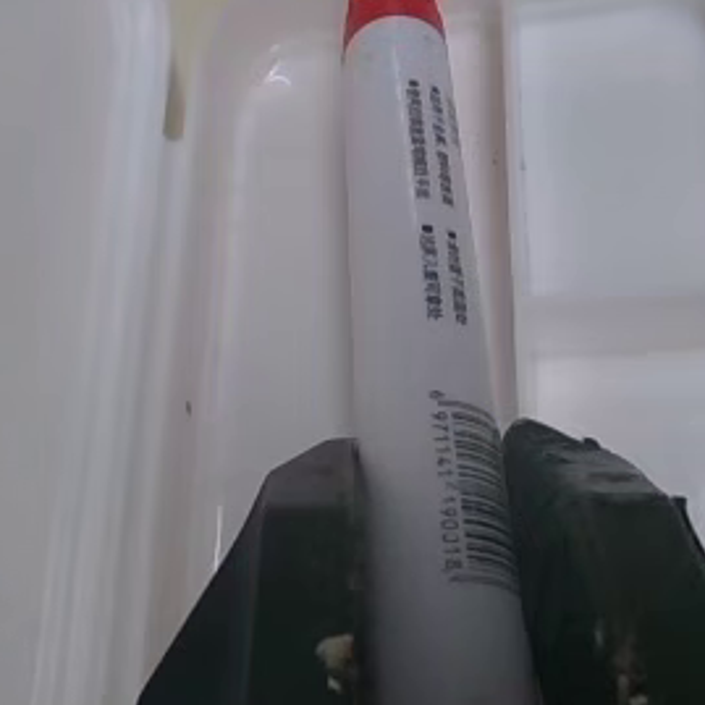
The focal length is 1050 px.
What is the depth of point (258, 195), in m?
0.167
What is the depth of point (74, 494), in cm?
14.0
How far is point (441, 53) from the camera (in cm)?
13.6
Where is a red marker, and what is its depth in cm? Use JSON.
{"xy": [449, 648], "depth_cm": 8.2}
